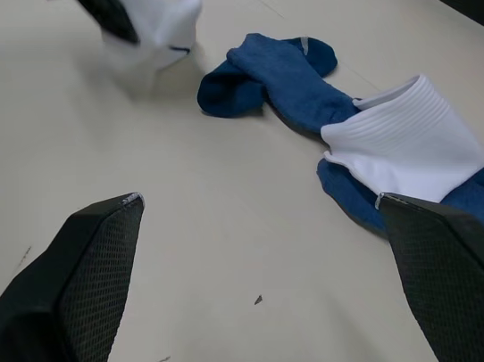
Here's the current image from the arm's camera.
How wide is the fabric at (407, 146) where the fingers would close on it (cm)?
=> Approximately 7.9 centimetres
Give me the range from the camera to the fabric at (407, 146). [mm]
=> Approximately 258 millimetres
